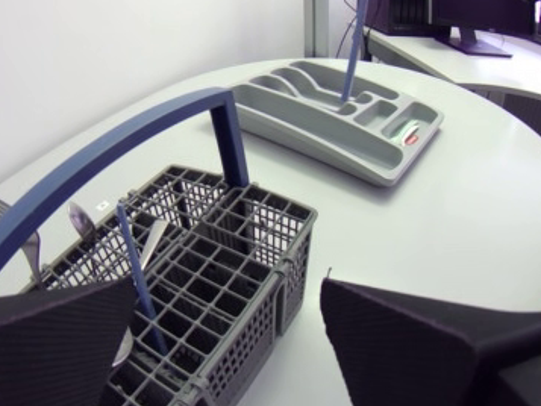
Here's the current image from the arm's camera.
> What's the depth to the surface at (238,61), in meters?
That's 1.024 meters.
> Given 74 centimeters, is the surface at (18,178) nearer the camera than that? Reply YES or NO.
YES.
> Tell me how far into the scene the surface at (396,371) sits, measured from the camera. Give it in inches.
Roughly 2.5 inches.
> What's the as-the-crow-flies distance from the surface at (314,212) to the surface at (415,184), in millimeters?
Roughly 284 millimeters.
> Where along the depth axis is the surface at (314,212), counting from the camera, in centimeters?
Depth: 25.8 centimeters.
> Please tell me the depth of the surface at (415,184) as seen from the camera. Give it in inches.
Around 18.7 inches.
